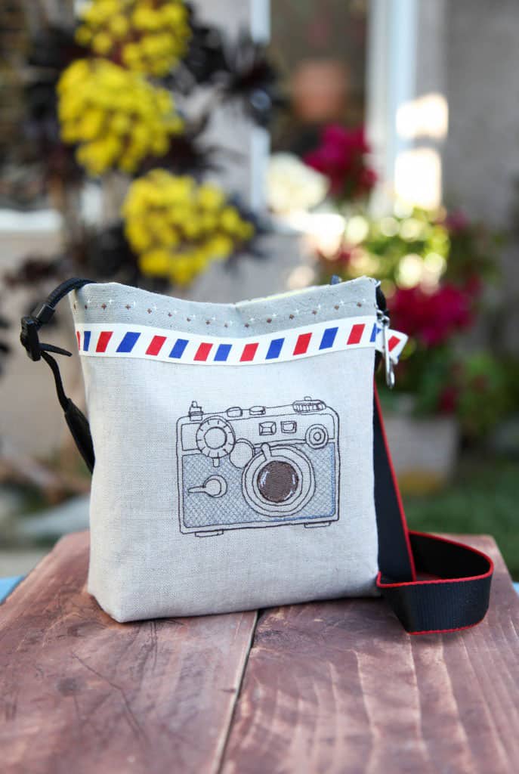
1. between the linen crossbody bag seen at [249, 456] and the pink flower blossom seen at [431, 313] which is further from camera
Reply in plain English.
Ranking the linen crossbody bag seen at [249, 456] and the pink flower blossom seen at [431, 313] by depth, the farther comes out as the pink flower blossom.
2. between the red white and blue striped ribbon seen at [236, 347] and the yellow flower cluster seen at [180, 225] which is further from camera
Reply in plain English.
Ranking the red white and blue striped ribbon seen at [236, 347] and the yellow flower cluster seen at [180, 225] by depth, the farther comes out as the yellow flower cluster.
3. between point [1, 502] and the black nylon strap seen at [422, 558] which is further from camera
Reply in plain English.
Ranking point [1, 502] and the black nylon strap seen at [422, 558] by depth, the farther comes out as point [1, 502].
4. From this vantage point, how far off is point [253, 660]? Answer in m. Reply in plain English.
The distance from the camera to point [253, 660] is 0.671 meters.
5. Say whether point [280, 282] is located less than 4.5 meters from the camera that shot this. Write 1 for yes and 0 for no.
1
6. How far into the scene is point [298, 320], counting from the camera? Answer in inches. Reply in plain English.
Along the camera's viewing axis, point [298, 320] is 29.4 inches out.
